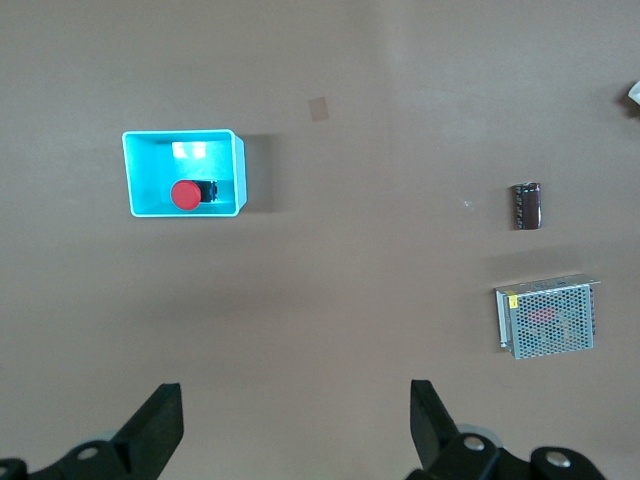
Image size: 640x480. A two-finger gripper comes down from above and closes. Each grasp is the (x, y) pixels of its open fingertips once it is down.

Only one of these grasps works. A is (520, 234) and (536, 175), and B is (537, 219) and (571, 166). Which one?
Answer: A

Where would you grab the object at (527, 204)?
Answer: [[507, 205], [541, 204]]

